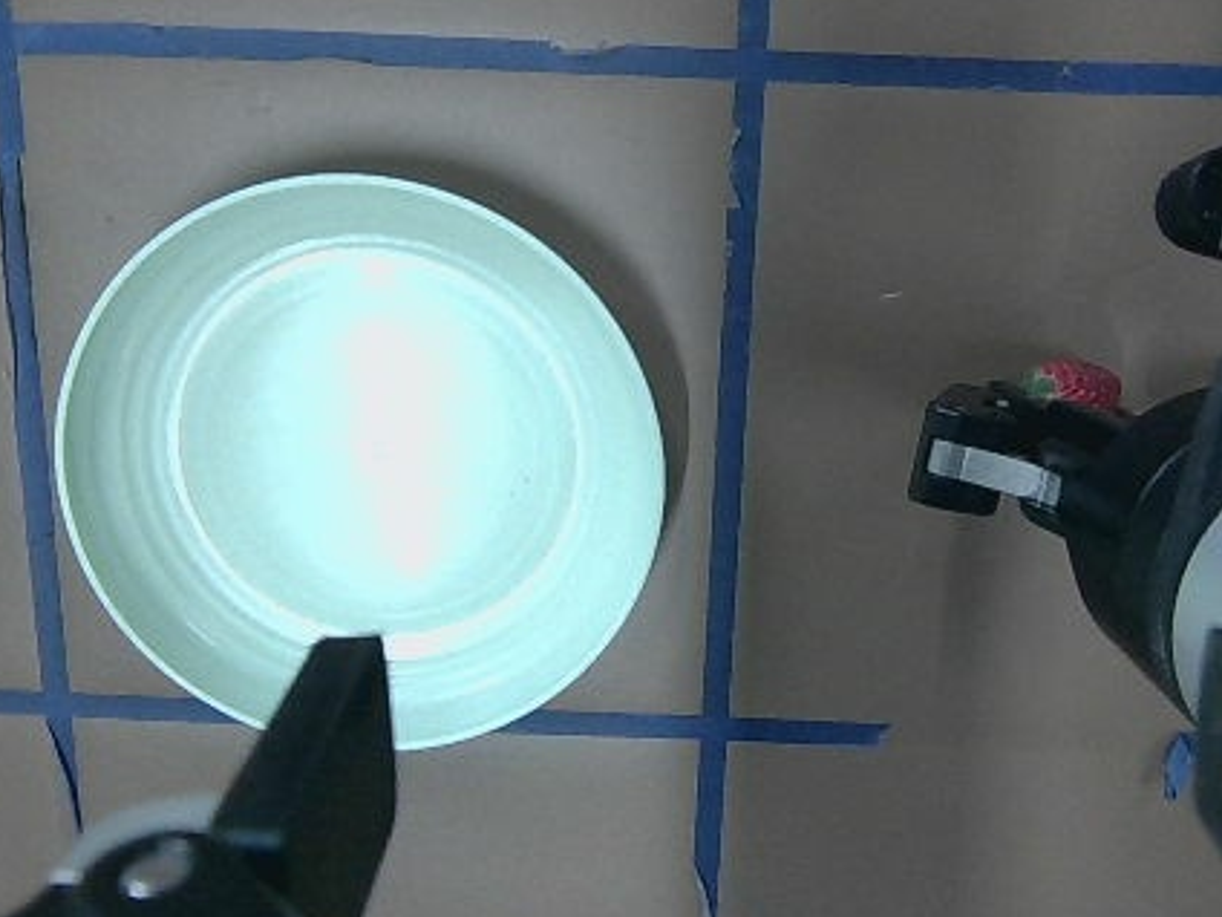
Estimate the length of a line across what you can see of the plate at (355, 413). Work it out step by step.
Physical size: about 19.6 cm
Edges: (58, 411), (662, 502)
Size in the image = sqrt((662 - 58)^2 + (502 - 411)^2) = 611 px
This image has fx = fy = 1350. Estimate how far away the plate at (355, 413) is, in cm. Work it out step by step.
Depth = focal length * physical size / size in the image = 1350 * 19.6 / 611 = 43.3 cm
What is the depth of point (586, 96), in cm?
43.0
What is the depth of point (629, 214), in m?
0.440
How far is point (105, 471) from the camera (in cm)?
44.5
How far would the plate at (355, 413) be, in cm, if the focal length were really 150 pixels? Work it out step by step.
Depth = focal length * physical size / size in the image = 150 * 19.6 / 611 = 4.8 cm
